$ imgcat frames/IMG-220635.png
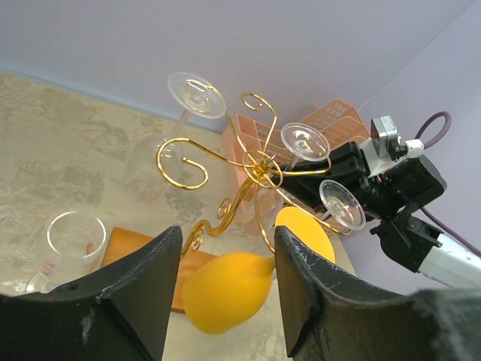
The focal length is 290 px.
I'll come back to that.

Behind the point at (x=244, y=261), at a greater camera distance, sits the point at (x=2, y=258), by 10.6 centimeters.
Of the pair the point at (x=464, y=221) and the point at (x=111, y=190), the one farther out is the point at (x=464, y=221).
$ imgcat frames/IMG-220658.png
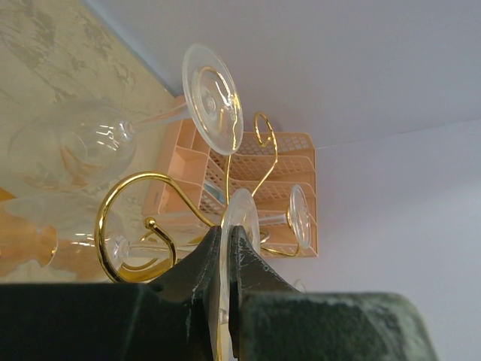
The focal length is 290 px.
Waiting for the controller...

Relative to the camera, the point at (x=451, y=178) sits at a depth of 77.8 centimeters.
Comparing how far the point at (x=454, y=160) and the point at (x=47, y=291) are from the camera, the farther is the point at (x=454, y=160).
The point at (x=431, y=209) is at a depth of 77.2 centimeters.
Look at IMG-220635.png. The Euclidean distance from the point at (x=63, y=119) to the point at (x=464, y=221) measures 96.7 centimeters.
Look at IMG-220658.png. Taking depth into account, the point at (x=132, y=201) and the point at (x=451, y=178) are 80.5 centimeters apart.
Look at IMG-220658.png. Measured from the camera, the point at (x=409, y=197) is 80.5 centimeters away.
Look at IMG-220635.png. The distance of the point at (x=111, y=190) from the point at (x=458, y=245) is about 59.9 centimeters.
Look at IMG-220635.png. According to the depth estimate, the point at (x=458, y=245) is 41.8 centimeters from the camera.
